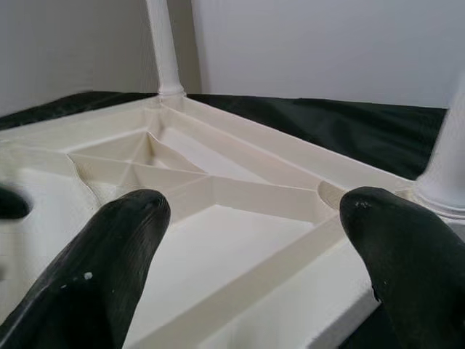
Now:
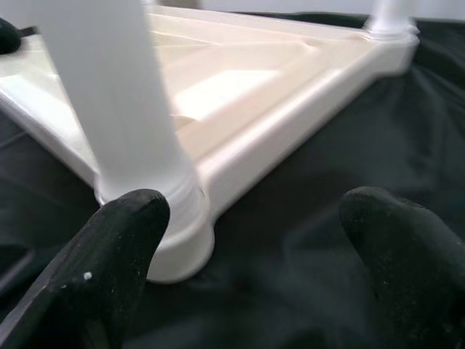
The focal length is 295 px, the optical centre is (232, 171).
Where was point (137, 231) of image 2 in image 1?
on the gripper
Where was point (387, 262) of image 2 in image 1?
on the gripper
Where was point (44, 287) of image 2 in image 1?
on the gripper
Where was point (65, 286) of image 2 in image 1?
on the gripper
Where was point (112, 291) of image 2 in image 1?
on the gripper
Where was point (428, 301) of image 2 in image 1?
on the gripper
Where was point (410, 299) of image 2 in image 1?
on the gripper
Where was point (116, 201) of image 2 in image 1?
on the gripper
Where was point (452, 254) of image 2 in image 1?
on the gripper
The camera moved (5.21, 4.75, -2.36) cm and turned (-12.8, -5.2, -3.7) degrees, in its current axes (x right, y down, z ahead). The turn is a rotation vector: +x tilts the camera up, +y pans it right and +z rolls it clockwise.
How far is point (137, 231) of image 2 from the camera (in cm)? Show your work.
In image 1: it moves with the camera, so can't triangulate
Depth by eye ≈ 7.6 cm
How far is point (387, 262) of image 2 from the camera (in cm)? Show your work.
In image 1: it moves with the camera, so can't triangulate
Depth by eye ≈ 7.5 cm
